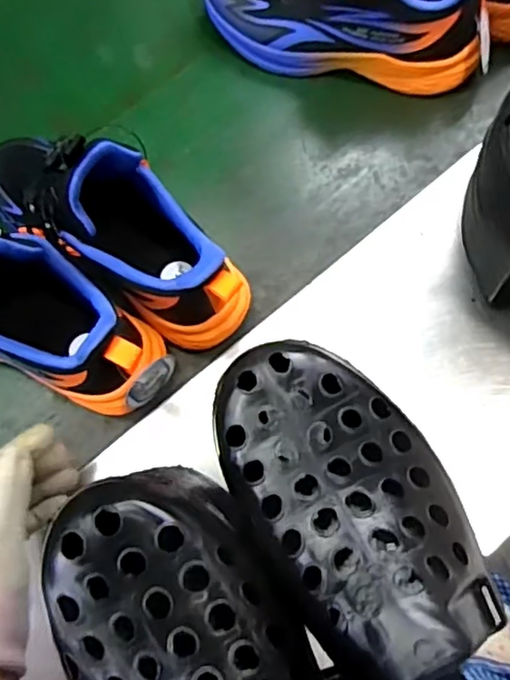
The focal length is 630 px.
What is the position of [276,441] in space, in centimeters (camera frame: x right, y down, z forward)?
(0.9, 4.1, 25.1)

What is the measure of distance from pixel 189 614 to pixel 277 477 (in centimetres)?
6.1

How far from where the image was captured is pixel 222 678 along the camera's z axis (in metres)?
0.203

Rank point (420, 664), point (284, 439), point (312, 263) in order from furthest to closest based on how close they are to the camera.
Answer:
point (312, 263)
point (284, 439)
point (420, 664)

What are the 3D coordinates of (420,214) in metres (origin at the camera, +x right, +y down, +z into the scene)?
(0.135, -0.101, 0.520)

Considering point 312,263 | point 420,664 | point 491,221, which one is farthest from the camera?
point 312,263

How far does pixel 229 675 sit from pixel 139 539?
0.054 meters

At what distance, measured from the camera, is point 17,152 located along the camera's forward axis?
0.517 meters

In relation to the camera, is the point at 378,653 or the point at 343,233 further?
the point at 343,233

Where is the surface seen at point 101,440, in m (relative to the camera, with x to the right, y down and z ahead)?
(-0.123, 0.081, 0.502)

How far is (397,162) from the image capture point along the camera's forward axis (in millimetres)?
556

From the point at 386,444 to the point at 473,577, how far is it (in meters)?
0.060

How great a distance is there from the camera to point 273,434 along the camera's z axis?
25.2 cm

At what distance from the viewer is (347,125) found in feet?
1.891

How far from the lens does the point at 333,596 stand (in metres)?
0.220

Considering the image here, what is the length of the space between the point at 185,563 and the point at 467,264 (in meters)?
0.368

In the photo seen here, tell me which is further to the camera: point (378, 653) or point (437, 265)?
point (437, 265)

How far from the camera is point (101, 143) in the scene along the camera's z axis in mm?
403

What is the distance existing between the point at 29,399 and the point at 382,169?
357 mm

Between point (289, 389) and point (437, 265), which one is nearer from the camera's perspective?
point (289, 389)

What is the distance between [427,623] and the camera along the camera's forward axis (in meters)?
0.203

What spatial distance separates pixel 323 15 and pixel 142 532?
18.40 inches

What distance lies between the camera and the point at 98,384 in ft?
1.532
